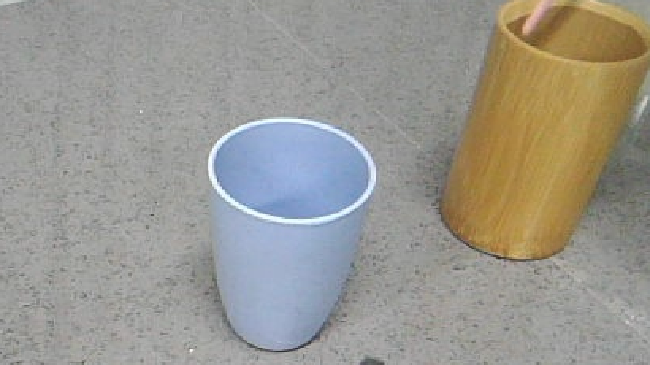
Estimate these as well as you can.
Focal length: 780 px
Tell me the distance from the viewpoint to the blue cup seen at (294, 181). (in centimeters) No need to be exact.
Approx. 41 cm
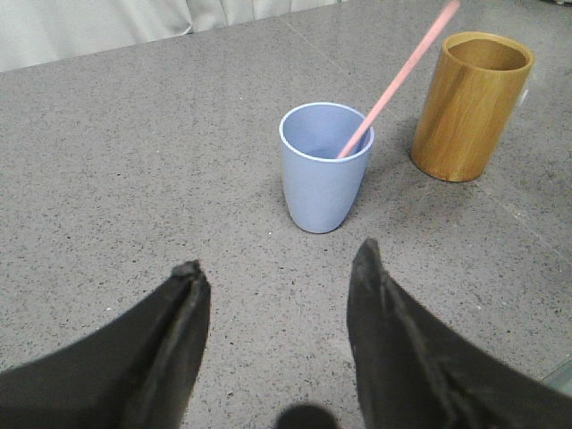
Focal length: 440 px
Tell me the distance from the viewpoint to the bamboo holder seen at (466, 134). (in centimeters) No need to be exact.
Approx. 43 cm
